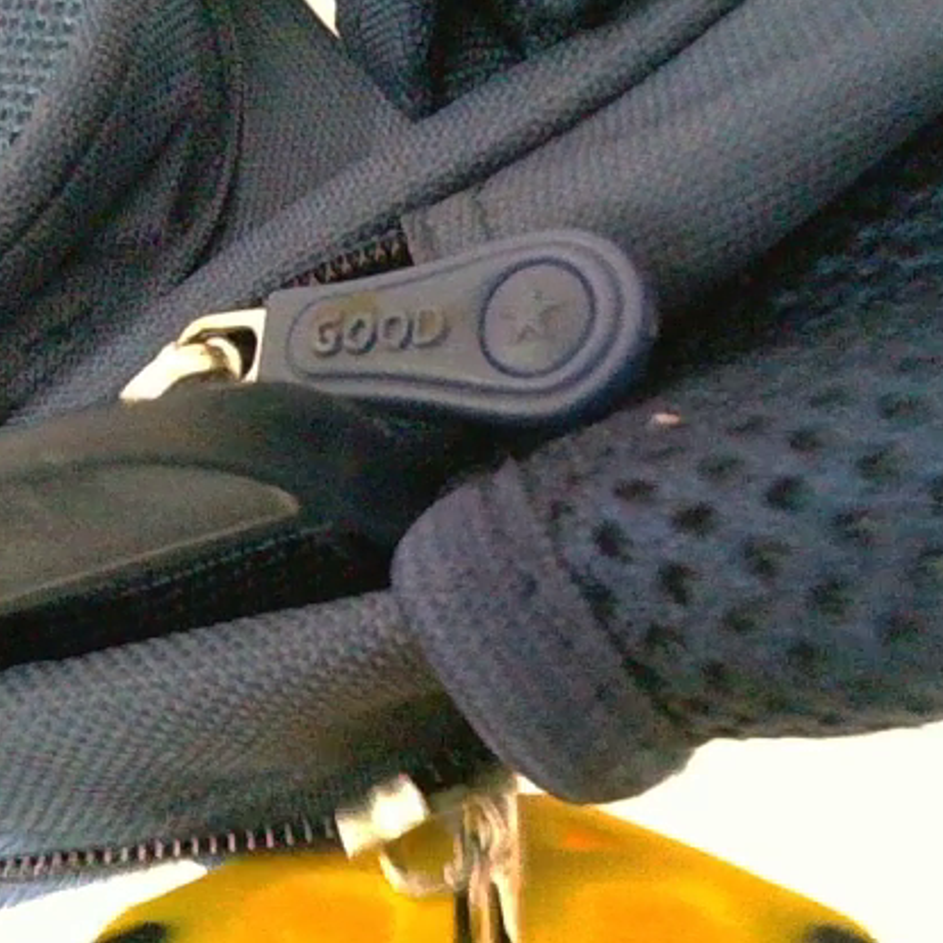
Best lateral move for the gripper to clear the backpack seen at x=891, y=181: left.
For the dark fabric seen at x=912, y=495 to line up with the gripper, a person would need to move it in this view to the left.
Vertical direction of the dark fabric seen at x=912, y=495 from the backpack seen at x=891, y=181 in the frame: down
